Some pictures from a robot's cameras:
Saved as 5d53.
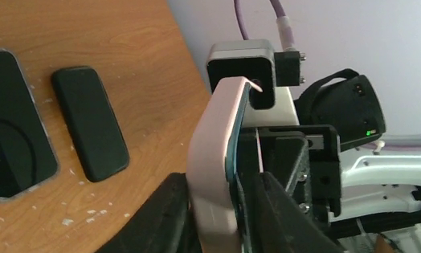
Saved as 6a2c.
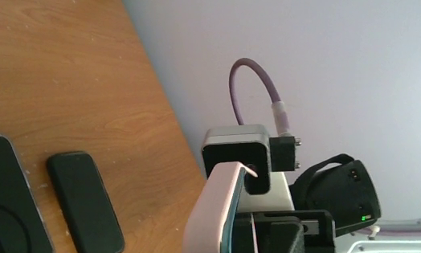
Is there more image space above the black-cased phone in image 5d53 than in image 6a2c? No
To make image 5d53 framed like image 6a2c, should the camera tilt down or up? Up
